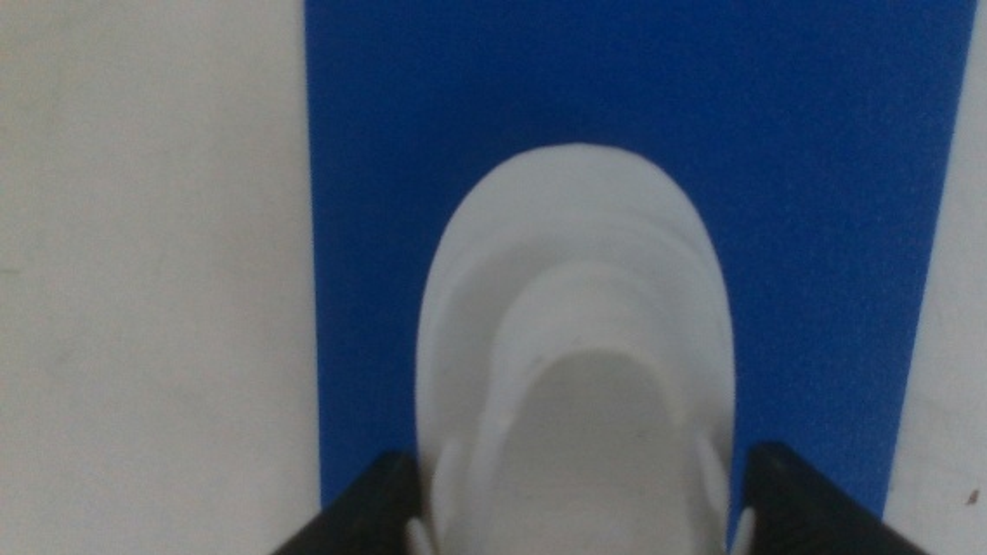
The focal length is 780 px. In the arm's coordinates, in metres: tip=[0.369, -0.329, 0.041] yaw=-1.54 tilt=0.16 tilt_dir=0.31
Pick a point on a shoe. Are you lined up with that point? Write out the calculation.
Shoe: pixel (581, 347)
Where the gripper would land: (588, 504)
Offset right in the picture ≈ 0.001 m
Offset up in the picture ≈ 0.027 m
Picture right, in the arm's axes = (cos(yaw), sin(yaw)) = (cos(-1.54), sin(-1.54)) = (0.031, -1.000)
Picture up, in the arm's axes = (-sin(yaw), cos(yaw)) = (1.000, 0.031)
Move = offset right × picture right + offset up × picture up = 0.001 × (0.031, -1.000) + 0.027 × (1.000, 0.031) = (0.027, 0.000) m
Target = tip + move = (0.369, -0.329) + (0.027, 0.000) = (0.396, -0.329) m
Length of the move = √(0.027² + 0.000²) = 0.027 m
Lined up (within 0.02 m)? 0.027 ≥ 0.02, so no
